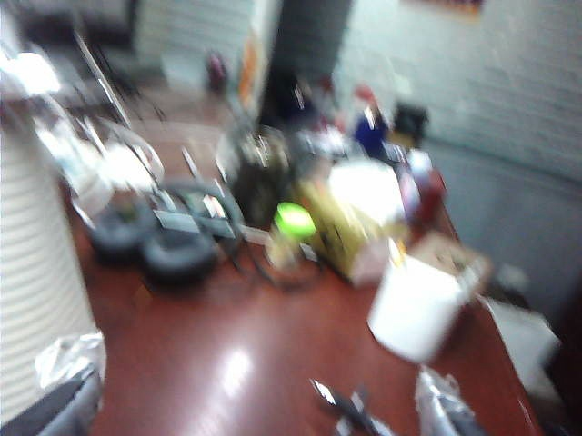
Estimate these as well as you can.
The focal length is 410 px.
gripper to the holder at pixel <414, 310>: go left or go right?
Right

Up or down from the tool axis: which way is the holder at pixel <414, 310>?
Down

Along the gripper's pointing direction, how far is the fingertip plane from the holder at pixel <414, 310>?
296mm

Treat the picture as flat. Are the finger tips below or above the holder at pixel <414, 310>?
Below

